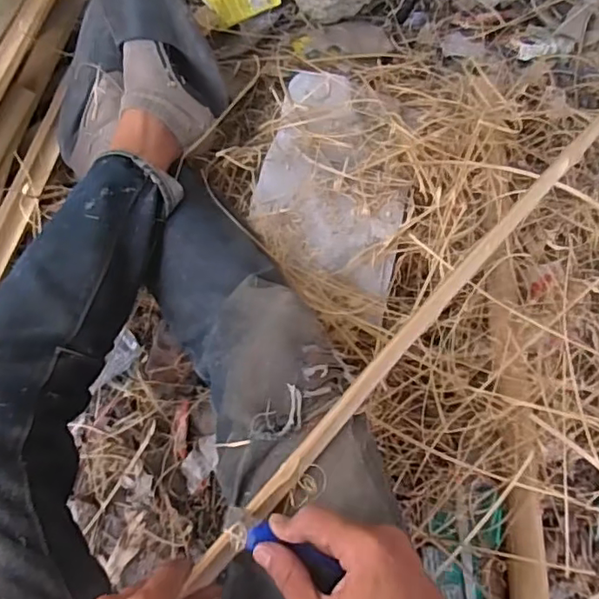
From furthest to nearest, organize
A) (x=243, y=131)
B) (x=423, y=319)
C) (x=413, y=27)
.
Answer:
1. (x=413, y=27)
2. (x=243, y=131)
3. (x=423, y=319)

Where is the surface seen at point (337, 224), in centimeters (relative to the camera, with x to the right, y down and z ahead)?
(4.9, -9.6, 72.4)

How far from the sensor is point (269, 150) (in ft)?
2.517

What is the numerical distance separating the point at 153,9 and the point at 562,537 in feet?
2.600

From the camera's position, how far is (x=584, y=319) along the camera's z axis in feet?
2.361

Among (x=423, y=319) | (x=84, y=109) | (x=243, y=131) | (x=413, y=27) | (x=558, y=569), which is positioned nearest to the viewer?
(x=423, y=319)

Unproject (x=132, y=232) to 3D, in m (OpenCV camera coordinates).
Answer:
(-0.180, -0.073, 0.614)

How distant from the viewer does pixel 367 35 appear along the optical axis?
941 millimetres

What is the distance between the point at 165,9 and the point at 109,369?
1.468 feet

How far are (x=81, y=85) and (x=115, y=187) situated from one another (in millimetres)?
256

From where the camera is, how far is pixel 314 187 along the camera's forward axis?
735mm

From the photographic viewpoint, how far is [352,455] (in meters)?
0.476

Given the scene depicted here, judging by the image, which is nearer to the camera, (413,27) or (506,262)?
(506,262)

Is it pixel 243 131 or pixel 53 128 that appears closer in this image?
pixel 53 128

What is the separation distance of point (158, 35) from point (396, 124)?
0.320 meters

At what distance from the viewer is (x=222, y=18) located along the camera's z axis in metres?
0.955

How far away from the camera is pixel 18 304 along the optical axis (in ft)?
1.688

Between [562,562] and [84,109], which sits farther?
[84,109]

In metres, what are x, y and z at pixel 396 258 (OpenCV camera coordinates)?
(0.125, -0.053, 0.732)

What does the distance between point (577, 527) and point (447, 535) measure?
16.1 cm

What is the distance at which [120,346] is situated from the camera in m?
0.723

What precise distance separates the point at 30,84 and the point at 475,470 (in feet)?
2.484

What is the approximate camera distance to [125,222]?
0.614 meters
